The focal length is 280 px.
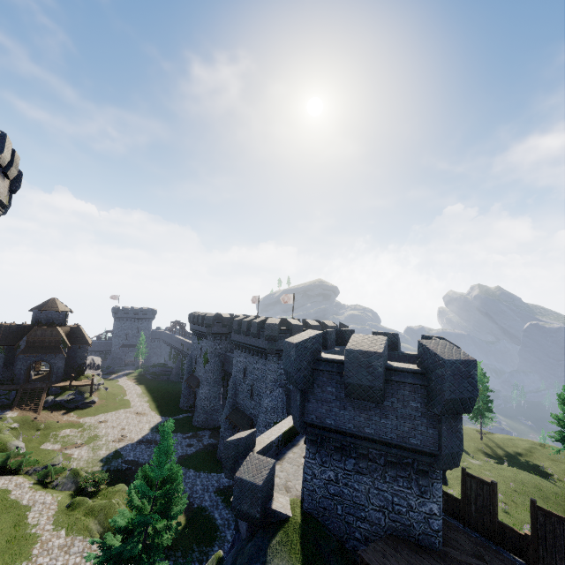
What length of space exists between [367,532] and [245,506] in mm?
4856

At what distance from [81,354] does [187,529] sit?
42736 millimetres

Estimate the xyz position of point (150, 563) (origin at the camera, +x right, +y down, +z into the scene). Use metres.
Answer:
(-6.72, 14.32, 14.38)

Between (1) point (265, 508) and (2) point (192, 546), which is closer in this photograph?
(1) point (265, 508)

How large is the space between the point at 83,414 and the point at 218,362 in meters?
22.2

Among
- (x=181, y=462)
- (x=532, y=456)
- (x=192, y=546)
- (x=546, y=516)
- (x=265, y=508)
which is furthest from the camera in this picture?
(x=532, y=456)

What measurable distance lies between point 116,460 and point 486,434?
210 feet

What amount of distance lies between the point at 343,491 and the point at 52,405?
50416 mm

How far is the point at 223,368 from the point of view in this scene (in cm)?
4662

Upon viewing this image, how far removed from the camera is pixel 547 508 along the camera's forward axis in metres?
30.8

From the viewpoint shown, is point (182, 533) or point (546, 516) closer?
point (546, 516)

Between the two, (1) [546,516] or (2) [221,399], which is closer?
(1) [546,516]

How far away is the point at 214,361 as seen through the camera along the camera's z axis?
4591cm

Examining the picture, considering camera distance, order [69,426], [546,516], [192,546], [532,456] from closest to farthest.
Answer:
[546,516] → [192,546] → [69,426] → [532,456]

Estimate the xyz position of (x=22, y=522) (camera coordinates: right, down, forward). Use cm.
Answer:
(-1831, 1688, 1989)

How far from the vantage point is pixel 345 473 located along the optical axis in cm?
1088

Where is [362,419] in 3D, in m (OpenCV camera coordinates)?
(2.94, 5.05, 10.40)

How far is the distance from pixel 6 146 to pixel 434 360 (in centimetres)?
2644

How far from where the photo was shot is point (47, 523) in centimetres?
1980

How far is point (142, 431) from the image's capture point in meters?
40.2

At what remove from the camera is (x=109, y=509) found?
21.1m

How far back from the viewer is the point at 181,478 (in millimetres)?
15758

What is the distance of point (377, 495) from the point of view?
33.8 ft
